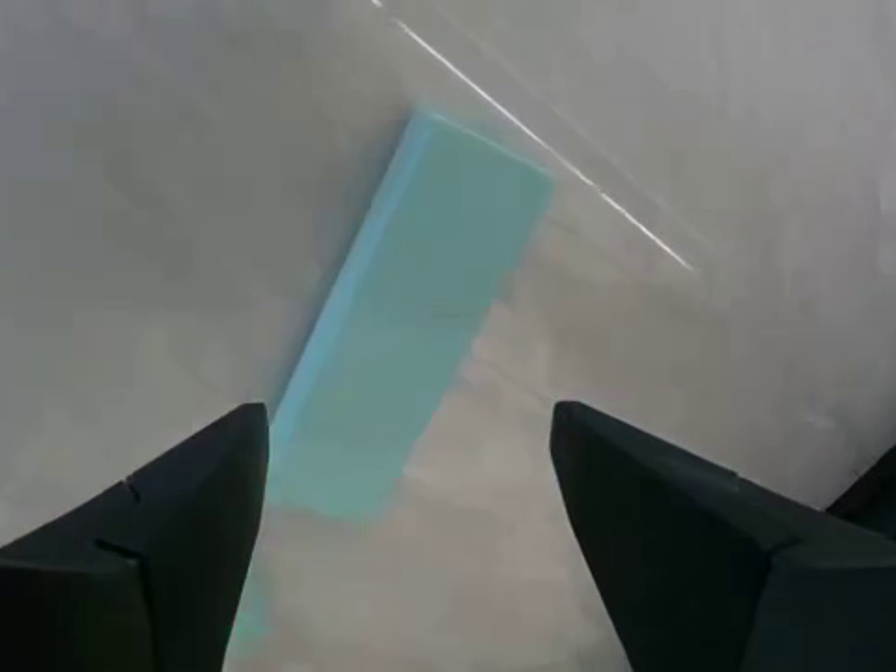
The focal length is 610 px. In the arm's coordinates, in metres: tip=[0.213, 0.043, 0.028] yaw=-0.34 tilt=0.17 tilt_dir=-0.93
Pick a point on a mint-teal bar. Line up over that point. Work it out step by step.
Mint-teal bar: at (409, 318)
Going straight down, the gripper lands at: (389, 335)
Error right in the picture ≈ 0.005 m
Error up in the picture ≈ 0.005 m
Picture right, in the arm's axes = (cos(yaw), sin(yaw)) = (cos(-0.34), sin(-0.34)) = (0.943, -0.333)
Picture up, in the arm's axes = (-sin(yaw), cos(yaw)) = (0.333, 0.943)
Move = error right × picture right + error up × picture up = 0.005 × (0.943, -0.333) + 0.005 × (0.333, 0.943) = (0.006, 0.003) m
New position = tip + move = (0.213, 0.043) + (0.006, 0.003) = (0.219, 0.046) m
Distance to move = √(0.006² + 0.003²) = 0.007 m
Lined up before the move (within 0.02 m)? 0.007 < 0.02, so yes
